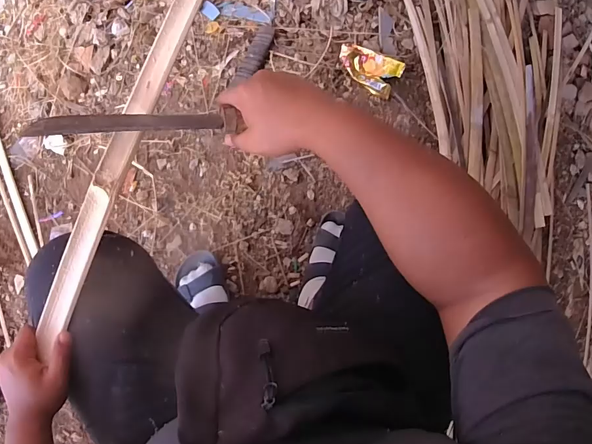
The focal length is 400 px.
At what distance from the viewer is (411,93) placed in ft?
2.818

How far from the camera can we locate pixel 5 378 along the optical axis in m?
0.350

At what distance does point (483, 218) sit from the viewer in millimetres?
308

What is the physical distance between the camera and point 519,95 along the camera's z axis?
74.6 centimetres

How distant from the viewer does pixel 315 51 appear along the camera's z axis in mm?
885

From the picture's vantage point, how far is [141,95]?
0.400 m

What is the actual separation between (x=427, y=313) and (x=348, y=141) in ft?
0.655

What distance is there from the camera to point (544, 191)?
0.734 m

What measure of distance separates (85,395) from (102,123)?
1.042ft

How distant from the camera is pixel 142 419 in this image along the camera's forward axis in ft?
1.306

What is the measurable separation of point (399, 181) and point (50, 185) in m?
0.863

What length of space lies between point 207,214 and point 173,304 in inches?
15.07

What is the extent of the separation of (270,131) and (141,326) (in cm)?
26.1

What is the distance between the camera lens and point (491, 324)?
27.6 centimetres

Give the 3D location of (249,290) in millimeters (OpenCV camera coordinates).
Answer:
(-89, 138, 801)

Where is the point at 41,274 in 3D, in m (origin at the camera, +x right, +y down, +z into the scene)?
(-0.292, 0.072, 0.403)

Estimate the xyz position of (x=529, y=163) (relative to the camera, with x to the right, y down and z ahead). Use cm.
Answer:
(49.1, -9.5, 72.6)
